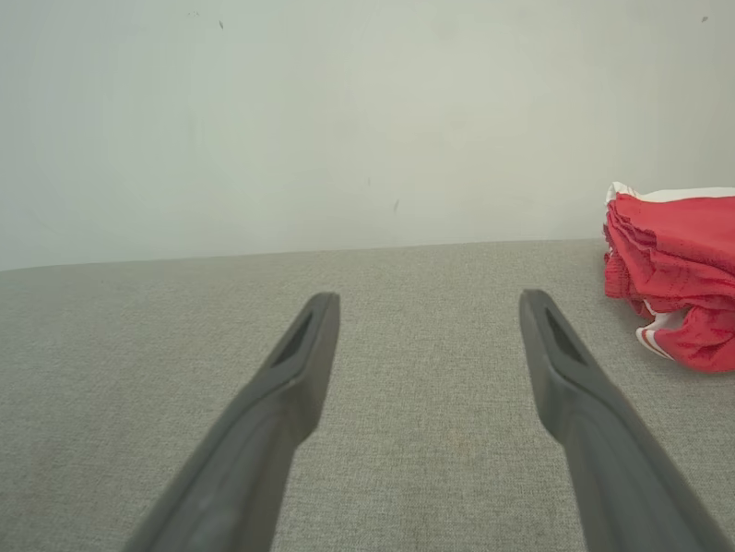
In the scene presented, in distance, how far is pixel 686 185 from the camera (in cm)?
53.7

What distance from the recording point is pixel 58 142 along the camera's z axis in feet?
2.411

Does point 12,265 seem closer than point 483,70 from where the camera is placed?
No

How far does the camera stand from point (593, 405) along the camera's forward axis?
0.240 ft

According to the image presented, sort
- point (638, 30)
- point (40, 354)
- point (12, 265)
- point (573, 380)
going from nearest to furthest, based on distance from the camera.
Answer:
point (573, 380)
point (40, 354)
point (638, 30)
point (12, 265)

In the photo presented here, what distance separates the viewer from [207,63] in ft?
2.079

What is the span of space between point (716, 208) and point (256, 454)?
36.9cm

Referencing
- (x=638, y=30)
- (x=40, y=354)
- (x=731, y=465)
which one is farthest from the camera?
(x=638, y=30)

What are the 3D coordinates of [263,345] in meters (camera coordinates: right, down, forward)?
(-0.074, 0.050, 0.342)

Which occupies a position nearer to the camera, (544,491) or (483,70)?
(544,491)

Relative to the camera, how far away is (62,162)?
0.746 meters

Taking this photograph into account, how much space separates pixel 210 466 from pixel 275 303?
0.337 metres

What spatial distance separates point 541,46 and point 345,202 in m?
0.326

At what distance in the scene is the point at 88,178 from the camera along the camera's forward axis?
0.748 m

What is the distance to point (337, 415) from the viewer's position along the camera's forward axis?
0.867 feet

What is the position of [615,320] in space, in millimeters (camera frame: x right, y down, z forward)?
(176, 31, 298)

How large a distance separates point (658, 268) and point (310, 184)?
507mm

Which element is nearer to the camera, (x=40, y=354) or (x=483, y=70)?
(x=40, y=354)

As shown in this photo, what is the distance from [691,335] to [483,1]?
46.4 centimetres

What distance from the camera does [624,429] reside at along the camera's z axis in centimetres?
6.7

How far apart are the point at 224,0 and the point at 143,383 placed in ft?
1.615

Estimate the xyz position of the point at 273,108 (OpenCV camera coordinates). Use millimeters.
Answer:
(-122, -223, 637)

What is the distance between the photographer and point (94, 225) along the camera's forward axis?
30.71 inches
